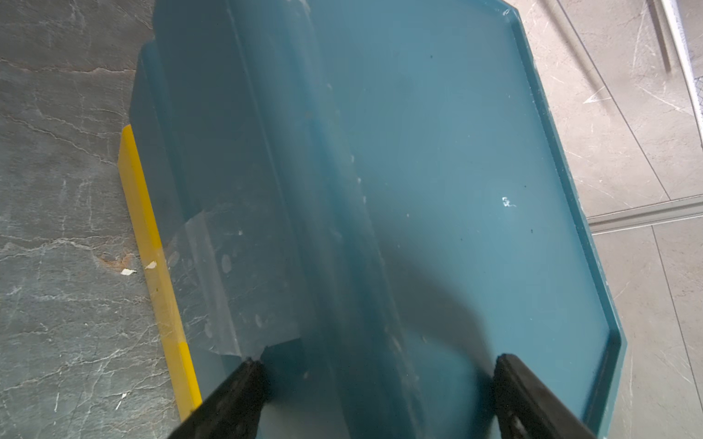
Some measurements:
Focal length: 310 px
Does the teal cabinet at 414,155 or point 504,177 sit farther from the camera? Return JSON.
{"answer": "point 504,177"}
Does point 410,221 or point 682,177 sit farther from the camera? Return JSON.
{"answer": "point 682,177"}
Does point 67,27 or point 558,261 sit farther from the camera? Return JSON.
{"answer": "point 67,27"}
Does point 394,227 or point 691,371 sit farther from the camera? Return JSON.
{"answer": "point 691,371"}
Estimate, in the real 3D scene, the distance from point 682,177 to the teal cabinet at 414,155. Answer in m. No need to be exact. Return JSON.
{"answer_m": 0.79}
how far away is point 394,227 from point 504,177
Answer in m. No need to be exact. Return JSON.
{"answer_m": 0.07}
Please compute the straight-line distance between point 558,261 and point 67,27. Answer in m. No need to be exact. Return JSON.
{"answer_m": 0.35}
